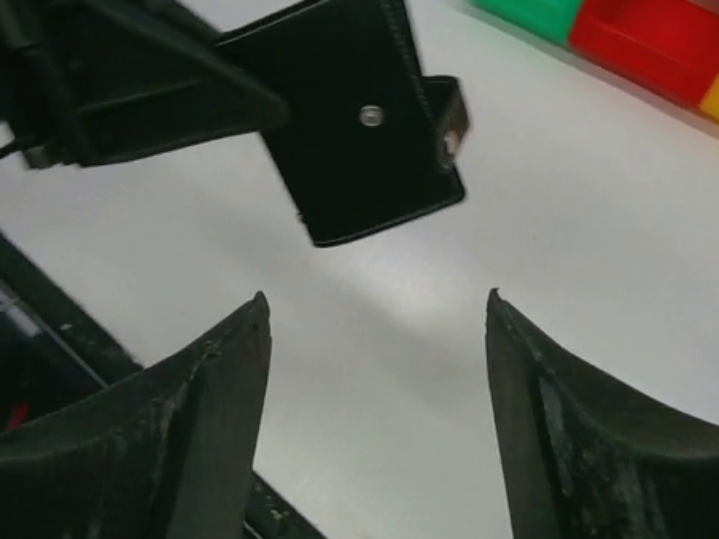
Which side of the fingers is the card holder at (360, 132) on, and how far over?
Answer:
left 1 centimeter
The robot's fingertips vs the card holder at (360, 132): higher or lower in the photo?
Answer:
lower
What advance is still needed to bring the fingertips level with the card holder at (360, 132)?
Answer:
12 centimeters
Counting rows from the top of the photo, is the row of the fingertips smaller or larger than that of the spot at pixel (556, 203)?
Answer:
larger
